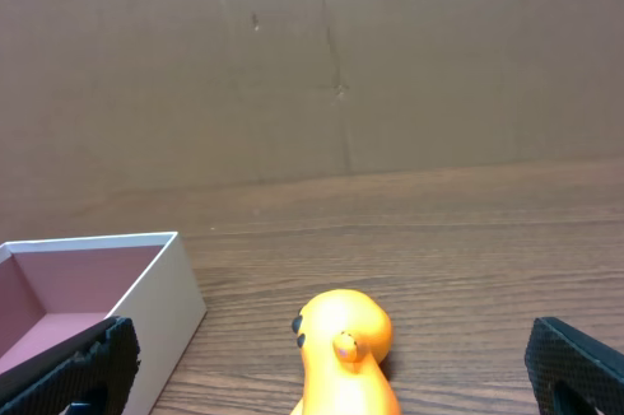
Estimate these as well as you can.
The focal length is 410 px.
Quick check: the orange toy or the box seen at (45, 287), which is closer to the claw?
Answer: orange toy
